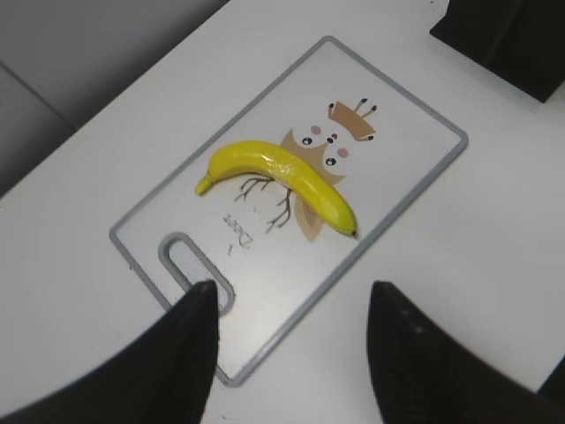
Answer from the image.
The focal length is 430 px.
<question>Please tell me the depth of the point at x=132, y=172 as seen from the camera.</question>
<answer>20.8 in.</answer>
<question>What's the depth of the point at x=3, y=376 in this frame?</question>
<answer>18.8 in.</answer>
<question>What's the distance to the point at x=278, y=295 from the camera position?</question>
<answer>17.6 in.</answer>
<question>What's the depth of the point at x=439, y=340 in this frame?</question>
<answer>3.4 in.</answer>
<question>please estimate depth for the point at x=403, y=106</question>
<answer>19.3 in.</answer>
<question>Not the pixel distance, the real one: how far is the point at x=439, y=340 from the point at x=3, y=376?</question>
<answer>21.4 in.</answer>
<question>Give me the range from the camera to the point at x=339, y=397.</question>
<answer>16.2 in.</answer>
